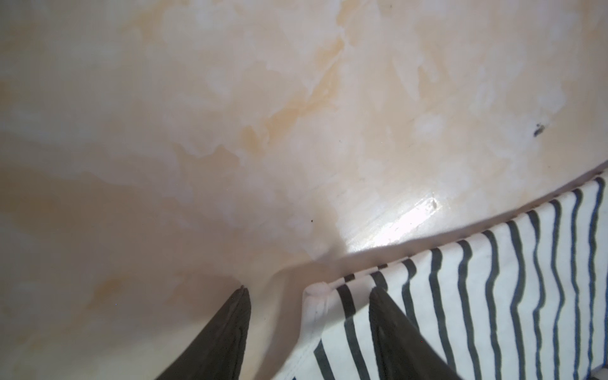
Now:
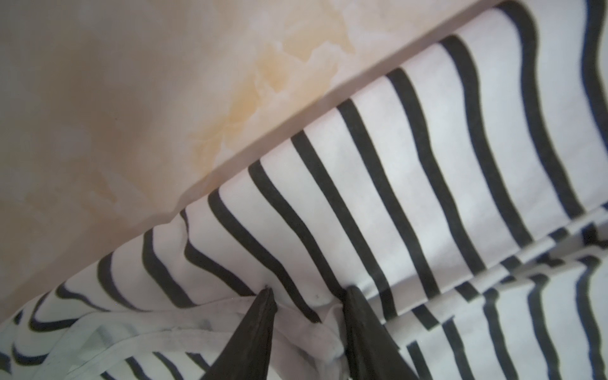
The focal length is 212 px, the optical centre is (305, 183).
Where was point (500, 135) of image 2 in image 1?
out of view
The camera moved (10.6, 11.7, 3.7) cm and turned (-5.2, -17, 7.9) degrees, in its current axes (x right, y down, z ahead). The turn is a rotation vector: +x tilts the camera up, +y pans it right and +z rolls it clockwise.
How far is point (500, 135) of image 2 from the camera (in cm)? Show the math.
Same point in image 1: out of view, so can't triangulate
Estimated depth: about 7.0 cm
